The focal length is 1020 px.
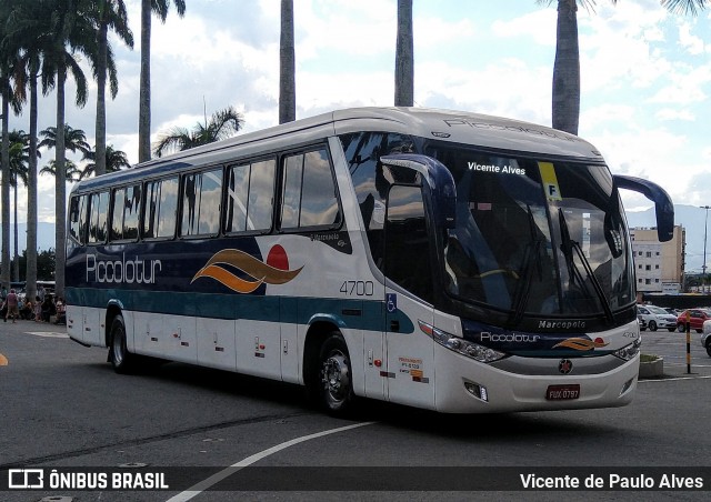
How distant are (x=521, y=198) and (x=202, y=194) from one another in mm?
6722

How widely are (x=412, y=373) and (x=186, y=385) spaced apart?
23.6ft

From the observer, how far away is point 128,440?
11.4m

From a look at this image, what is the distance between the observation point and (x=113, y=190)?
2047 centimetres

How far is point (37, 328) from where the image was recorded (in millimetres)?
41844

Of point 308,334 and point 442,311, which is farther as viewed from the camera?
point 308,334

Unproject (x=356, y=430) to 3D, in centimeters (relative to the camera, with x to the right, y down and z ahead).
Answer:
(1, 212, 1207)

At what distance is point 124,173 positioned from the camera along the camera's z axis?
20.3 metres

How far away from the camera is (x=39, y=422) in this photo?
502 inches

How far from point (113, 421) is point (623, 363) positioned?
6.32 meters

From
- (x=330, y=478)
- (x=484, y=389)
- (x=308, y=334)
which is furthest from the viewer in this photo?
(x=308, y=334)

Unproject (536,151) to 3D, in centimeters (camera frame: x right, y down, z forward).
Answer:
(215, -118, 1214)

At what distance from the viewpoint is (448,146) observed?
11.7 m

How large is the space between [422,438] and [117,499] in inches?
162

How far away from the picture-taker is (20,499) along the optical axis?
27.5ft

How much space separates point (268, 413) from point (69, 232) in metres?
10.7

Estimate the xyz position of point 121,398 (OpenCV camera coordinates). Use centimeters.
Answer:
(-358, 226, 1564)

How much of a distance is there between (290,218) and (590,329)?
4575 millimetres

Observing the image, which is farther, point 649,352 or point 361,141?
point 649,352

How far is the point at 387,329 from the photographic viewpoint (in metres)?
12.0

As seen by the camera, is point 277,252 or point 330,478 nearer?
point 330,478

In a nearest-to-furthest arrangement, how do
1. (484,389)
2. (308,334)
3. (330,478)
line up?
(330,478)
(484,389)
(308,334)

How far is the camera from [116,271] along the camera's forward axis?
20000 mm
